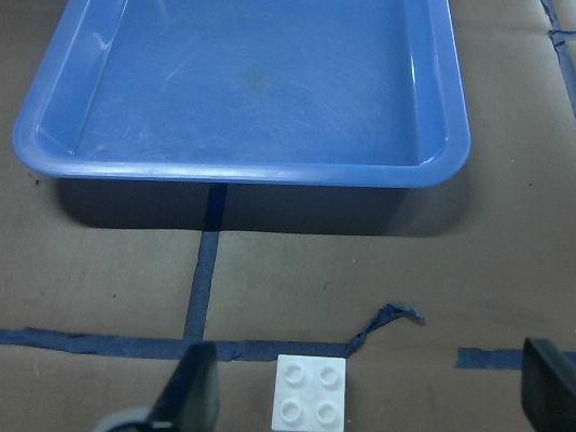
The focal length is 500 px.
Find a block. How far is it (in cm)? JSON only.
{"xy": [310, 382], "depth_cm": 22.7}
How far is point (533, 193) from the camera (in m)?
0.307
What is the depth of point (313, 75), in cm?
35.4
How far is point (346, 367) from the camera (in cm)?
24.9
